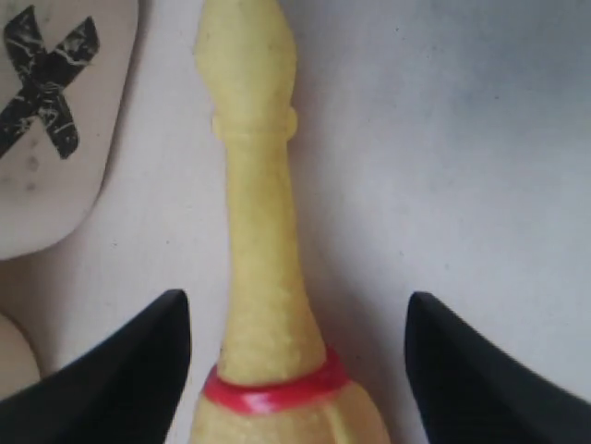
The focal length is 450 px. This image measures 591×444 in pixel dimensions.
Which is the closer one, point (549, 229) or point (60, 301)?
point (549, 229)

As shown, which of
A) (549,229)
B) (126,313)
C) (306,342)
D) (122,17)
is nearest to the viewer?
(306,342)

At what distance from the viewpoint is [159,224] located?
0.212 m

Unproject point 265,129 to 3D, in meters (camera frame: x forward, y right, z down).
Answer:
(0.151, -0.010, -0.024)

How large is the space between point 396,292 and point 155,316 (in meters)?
0.113

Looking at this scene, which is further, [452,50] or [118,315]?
[118,315]

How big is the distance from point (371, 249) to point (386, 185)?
0.027m

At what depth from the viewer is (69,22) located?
0.539 feet

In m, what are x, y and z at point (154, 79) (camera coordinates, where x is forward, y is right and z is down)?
(0.212, -0.065, -0.057)

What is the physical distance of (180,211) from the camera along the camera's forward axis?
0.209 meters

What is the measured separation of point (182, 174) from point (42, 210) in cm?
5.8

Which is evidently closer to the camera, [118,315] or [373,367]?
[373,367]

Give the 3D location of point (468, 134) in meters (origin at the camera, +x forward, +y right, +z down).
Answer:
(0.180, 0.069, -0.026)

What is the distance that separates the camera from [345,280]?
0.623 ft

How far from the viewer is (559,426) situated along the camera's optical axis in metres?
0.063

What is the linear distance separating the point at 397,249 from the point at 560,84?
0.087 metres

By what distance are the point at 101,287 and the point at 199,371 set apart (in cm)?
6.2

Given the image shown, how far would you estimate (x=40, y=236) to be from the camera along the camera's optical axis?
19.1 cm

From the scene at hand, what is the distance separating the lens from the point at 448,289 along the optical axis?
180 millimetres

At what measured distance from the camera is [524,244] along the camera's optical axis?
174 millimetres

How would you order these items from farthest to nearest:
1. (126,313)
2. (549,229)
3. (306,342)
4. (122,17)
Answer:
(126,313) → (122,17) → (549,229) → (306,342)

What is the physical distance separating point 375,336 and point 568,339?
70 mm

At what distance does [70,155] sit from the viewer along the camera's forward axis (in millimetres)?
187
